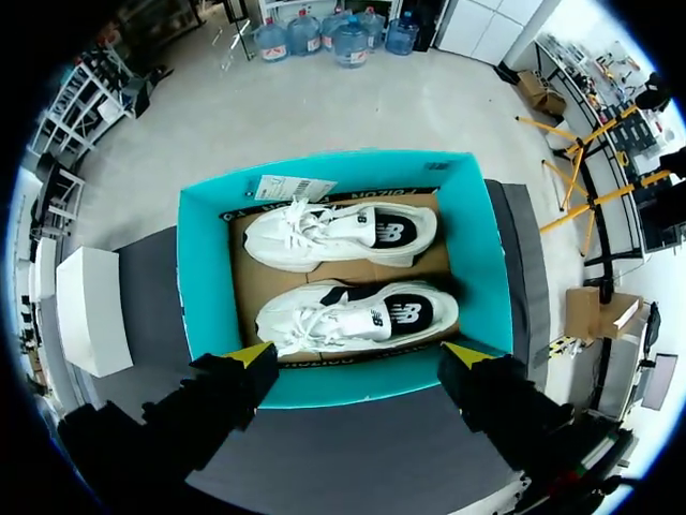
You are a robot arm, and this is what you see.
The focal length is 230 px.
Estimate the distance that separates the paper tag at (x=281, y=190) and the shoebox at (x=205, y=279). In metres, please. 0.170 metres
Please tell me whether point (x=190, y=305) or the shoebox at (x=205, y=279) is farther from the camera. the shoebox at (x=205, y=279)
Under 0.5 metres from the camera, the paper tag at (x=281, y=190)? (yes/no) yes
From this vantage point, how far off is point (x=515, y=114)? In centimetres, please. 141.6 centimetres
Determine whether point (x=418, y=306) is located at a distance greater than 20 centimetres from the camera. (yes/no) yes
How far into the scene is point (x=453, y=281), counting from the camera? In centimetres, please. 37.6 centimetres
